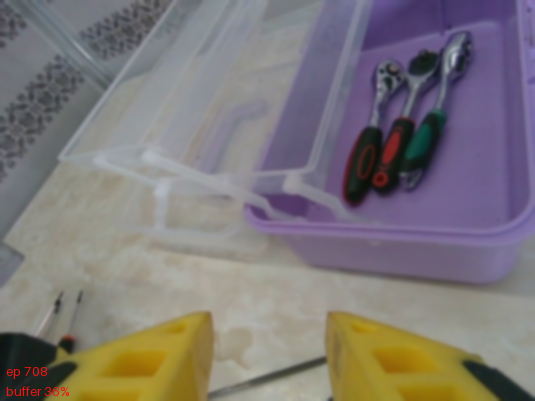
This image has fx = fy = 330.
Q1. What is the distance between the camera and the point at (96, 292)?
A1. Estimated at 35.1 centimetres.

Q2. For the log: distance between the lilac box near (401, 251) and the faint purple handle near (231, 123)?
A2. Around 28.8 centimetres, point to point.

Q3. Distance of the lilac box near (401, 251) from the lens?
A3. Approximately 17.2 centimetres.

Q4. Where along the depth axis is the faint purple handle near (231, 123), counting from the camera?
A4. The faint purple handle near (231, 123) sits about 40.5 centimetres away.

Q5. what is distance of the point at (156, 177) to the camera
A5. Maybe 22.2 centimetres.

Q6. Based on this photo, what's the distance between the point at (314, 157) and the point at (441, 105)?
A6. ~14.5 centimetres

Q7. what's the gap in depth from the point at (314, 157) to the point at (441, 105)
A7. About 8.0 centimetres further away.

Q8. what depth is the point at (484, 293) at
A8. It's about 18.6 centimetres away.

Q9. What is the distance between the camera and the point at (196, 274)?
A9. 29.8 centimetres or so.

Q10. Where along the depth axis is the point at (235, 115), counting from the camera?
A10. 40.9 centimetres.

